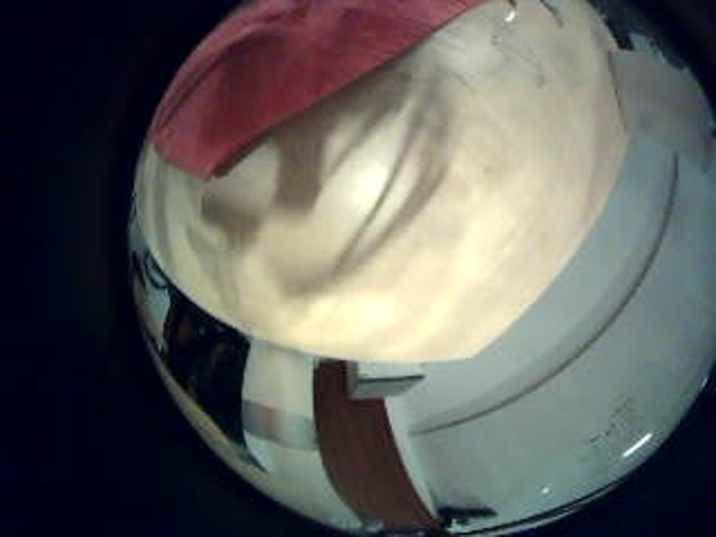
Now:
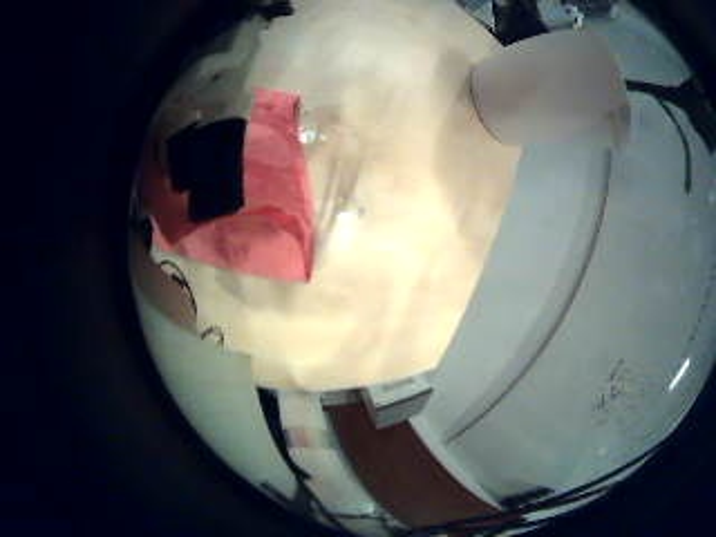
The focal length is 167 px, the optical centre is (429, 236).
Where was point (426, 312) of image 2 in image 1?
[522, 276]
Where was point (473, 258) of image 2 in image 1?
[581, 228]
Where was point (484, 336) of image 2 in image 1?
[504, 337]
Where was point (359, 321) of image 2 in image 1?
[456, 253]
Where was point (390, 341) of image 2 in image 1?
[466, 305]
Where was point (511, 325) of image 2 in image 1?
[538, 333]
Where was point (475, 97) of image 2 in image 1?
[614, 71]
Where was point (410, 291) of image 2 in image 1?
[531, 235]
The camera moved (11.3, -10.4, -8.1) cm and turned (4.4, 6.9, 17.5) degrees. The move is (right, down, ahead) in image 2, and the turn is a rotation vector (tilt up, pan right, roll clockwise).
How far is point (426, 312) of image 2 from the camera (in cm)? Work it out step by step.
In image 1: (522, 276)
Lens distortion: too large to triangulate
Depth ≈ 28.5 cm
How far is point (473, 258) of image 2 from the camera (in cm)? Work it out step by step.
In image 1: (581, 228)
Lens distortion: too large to triangulate
Depth ≈ 31.0 cm
